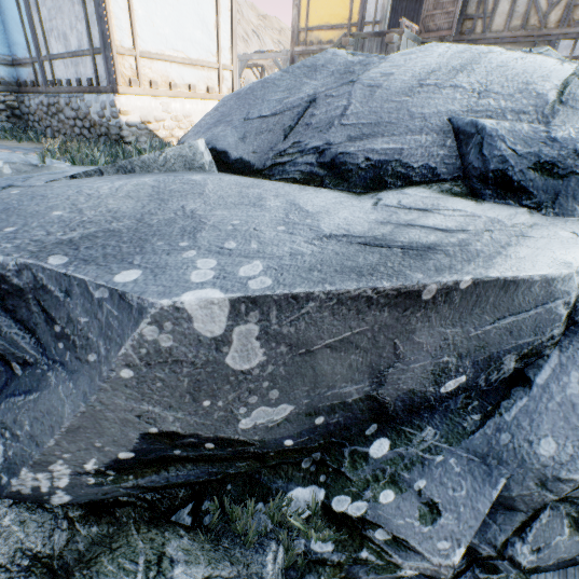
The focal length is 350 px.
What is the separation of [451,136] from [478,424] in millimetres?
2685

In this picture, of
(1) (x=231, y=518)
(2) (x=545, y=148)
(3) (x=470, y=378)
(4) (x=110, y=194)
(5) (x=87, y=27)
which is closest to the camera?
(4) (x=110, y=194)

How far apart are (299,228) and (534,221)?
1974mm

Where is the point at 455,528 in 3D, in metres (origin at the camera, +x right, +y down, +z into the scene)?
(1.21, 1.76, 2.52)

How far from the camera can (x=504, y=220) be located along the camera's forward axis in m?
2.81

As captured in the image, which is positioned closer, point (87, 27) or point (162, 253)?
point (162, 253)

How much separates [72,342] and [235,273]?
952mm

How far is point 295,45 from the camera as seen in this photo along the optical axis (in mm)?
14113

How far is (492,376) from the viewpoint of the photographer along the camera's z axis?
2757 mm

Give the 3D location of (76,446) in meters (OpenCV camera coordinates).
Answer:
(-1.36, 1.00, 2.06)

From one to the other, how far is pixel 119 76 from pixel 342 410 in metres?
6.81

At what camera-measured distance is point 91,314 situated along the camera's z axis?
5.68 feet

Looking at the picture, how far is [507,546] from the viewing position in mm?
2712

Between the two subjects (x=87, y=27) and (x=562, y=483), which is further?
(x=87, y=27)

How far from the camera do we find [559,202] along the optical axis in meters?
3.18

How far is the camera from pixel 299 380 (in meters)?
2.25

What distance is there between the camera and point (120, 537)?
102 inches

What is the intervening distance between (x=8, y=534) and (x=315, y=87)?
5143 mm

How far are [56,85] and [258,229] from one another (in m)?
8.19

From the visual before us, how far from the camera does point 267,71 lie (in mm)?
17899

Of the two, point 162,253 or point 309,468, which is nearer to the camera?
point 162,253

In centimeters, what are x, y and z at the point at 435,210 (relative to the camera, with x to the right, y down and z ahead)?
(117, -63, 291)

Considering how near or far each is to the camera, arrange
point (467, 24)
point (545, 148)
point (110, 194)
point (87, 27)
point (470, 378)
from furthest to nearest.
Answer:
point (467, 24) → point (87, 27) → point (545, 148) → point (470, 378) → point (110, 194)
